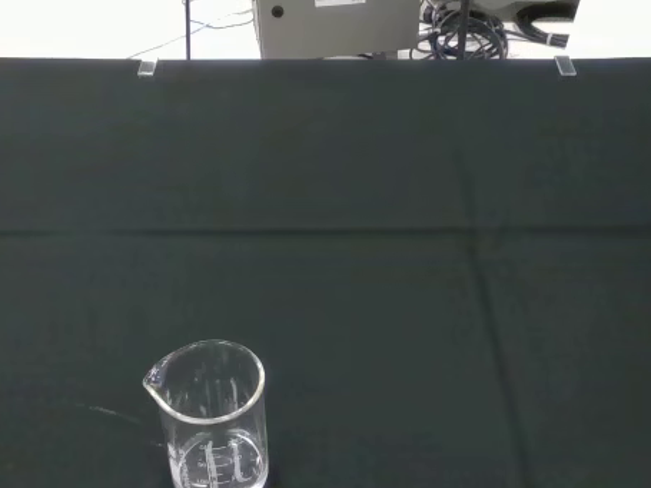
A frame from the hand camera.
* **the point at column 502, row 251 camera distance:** 78.3 centimetres
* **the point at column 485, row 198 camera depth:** 84.5 centimetres
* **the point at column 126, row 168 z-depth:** 88.1 centimetres
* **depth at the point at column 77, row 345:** 69.2 centimetres
